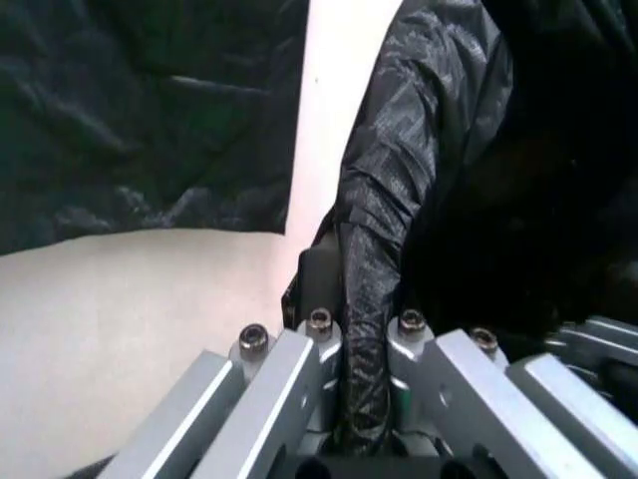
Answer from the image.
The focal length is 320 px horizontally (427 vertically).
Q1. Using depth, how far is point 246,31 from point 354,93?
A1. Around 7.5 inches

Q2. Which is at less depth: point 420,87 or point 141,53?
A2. Point 420,87

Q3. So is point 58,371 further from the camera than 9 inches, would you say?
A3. Yes

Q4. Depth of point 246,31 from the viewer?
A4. Around 13.1 inches

